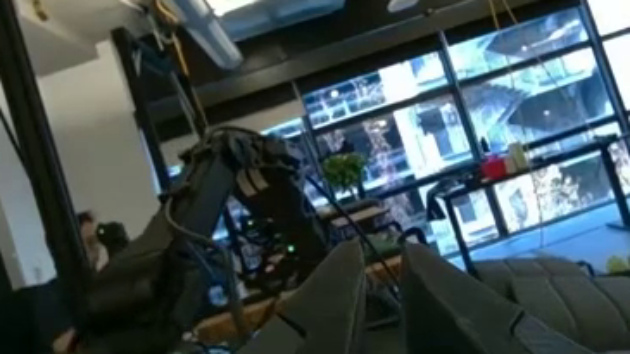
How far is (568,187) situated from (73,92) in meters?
3.387

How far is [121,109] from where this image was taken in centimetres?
369.5

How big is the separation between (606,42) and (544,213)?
53.35 inches

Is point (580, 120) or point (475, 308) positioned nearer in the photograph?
point (475, 308)

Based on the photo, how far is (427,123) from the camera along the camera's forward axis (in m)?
4.075

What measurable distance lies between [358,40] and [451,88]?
76.8 centimetres

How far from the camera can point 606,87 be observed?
3986 millimetres

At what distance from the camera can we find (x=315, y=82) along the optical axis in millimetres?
4133

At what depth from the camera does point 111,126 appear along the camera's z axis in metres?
3.691

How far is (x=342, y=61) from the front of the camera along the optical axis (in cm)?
409.6

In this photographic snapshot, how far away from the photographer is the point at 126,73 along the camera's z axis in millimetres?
3709

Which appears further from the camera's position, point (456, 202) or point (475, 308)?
point (456, 202)

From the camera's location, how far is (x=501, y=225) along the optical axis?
3826 mm

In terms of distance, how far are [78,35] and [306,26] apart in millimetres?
1536

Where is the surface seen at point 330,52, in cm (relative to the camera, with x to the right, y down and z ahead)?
(11.6, -90.6, 408.4)

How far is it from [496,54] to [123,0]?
8.472ft

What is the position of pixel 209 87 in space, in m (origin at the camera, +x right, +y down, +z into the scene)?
(-0.764, -0.657, 4.134)

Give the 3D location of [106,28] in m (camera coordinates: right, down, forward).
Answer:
(-1.374, -0.980, 3.747)

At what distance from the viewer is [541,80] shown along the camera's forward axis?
402.5 centimetres

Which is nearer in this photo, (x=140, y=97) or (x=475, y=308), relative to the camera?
(x=475, y=308)

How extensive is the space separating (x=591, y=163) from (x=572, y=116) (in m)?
0.402
